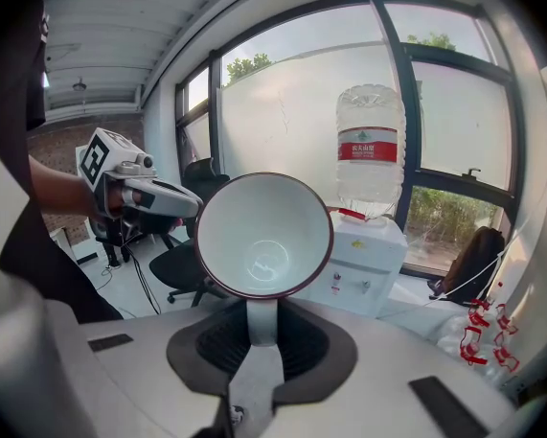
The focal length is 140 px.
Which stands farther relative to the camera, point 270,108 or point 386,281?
point 270,108

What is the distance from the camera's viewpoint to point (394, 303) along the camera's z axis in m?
0.645

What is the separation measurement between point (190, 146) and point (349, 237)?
228.1 cm

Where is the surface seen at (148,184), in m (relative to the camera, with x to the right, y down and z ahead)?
(-0.156, -0.045, 0.144)

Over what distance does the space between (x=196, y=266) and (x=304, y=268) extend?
3.152ft

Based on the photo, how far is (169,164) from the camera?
5.897ft

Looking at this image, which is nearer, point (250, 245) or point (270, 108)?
point (250, 245)

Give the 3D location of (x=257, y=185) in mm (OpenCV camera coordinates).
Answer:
(-12, -25, 107)

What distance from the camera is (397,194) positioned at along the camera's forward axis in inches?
15.63

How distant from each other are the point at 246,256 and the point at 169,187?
7.49 inches

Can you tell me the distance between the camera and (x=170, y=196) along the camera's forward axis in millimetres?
152

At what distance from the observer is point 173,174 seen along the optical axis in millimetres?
1887

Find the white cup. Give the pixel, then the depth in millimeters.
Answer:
(262, 234), 103 millimeters

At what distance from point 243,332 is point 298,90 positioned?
1.428m

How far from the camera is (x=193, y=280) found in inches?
30.58

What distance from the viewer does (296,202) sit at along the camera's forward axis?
104 mm

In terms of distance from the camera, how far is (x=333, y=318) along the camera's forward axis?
65 mm

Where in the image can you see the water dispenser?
[362,264]

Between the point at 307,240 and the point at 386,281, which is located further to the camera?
the point at 386,281
